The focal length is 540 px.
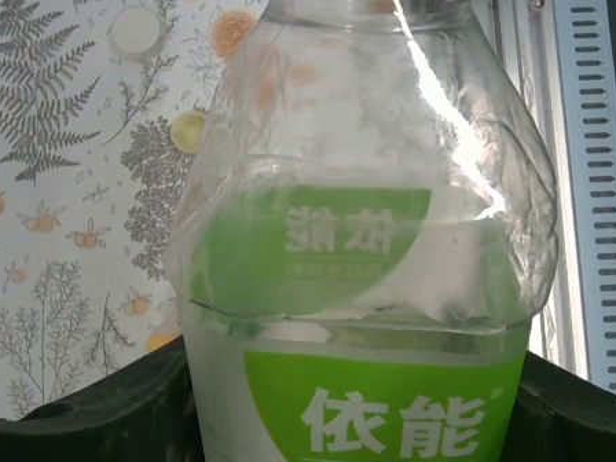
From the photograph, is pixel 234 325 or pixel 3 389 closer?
pixel 234 325

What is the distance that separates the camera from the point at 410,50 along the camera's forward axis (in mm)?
66

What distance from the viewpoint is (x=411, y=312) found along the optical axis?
0.068 metres

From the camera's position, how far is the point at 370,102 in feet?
0.222

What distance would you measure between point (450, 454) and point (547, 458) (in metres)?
0.014

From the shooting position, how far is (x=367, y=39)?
2.64 inches

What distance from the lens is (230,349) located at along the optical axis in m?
0.075

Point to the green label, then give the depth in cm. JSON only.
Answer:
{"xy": [376, 435], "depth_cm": 7.5}

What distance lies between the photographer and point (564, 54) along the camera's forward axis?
392 millimetres

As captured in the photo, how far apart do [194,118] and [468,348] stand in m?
0.369

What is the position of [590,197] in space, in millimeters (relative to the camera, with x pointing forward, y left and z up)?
(372, -202, 24)

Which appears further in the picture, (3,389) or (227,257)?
(3,389)

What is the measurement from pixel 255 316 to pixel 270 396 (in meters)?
0.013

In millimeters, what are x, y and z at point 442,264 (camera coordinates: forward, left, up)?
(68, -17, -4)

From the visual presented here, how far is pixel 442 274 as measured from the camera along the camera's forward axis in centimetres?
6.8

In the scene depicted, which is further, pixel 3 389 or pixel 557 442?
pixel 3 389

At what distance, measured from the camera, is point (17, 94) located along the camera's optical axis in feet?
1.392
